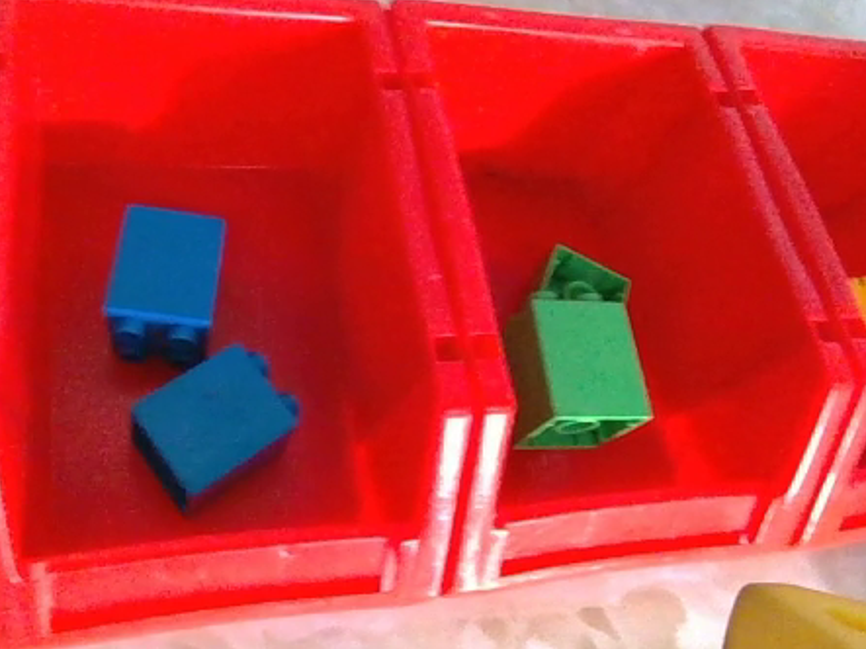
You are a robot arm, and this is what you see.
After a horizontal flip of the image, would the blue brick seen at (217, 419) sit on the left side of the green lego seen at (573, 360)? No
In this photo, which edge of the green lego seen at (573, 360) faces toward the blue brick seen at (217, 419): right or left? Left
